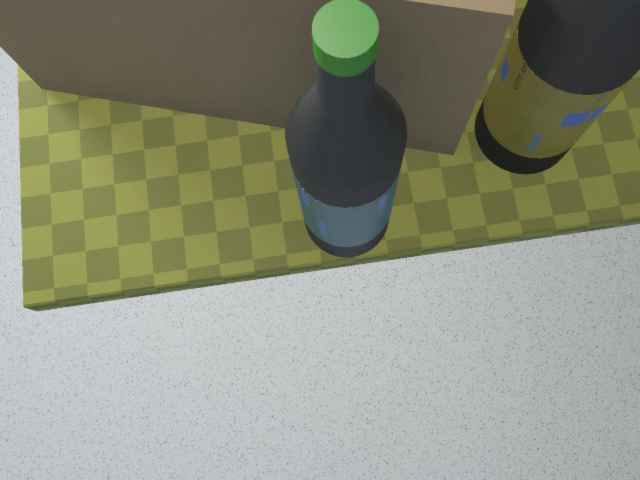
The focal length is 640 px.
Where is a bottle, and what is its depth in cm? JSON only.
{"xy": [346, 135], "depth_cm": 35.4}
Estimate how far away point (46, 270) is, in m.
0.58
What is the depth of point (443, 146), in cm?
57.5
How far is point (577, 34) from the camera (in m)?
0.38
